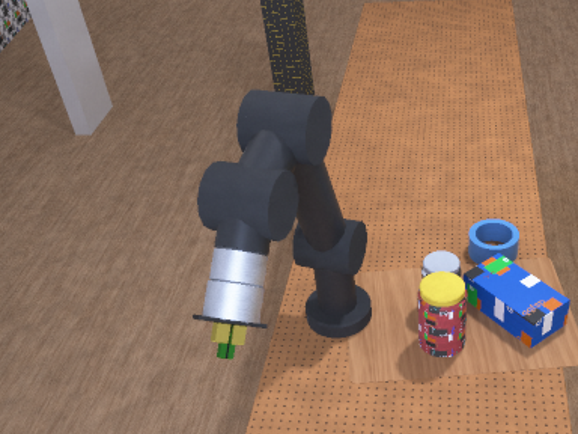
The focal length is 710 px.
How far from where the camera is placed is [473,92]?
2.038m

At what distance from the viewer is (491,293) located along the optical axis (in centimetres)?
127.9

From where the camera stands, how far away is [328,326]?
1.312 m

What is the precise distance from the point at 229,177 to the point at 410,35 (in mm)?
1625

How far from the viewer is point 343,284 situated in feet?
4.213

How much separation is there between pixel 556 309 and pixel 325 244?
427 mm

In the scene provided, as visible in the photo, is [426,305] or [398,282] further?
[398,282]

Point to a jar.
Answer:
[441,314]

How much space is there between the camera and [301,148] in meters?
0.983

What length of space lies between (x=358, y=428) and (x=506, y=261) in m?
0.444

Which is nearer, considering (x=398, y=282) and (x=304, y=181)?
(x=304, y=181)

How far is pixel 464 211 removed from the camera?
159.4 cm

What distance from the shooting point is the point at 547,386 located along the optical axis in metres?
1.169

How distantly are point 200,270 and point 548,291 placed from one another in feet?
5.438

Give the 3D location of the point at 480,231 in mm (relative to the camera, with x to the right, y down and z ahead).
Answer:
(403, 29, 1476)

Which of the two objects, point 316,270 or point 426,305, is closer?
point 426,305

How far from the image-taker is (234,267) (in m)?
0.943

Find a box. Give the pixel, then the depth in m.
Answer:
(515, 300), 1.255 m

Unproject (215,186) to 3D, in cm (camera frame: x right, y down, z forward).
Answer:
(-9.6, -4.0, 96.1)
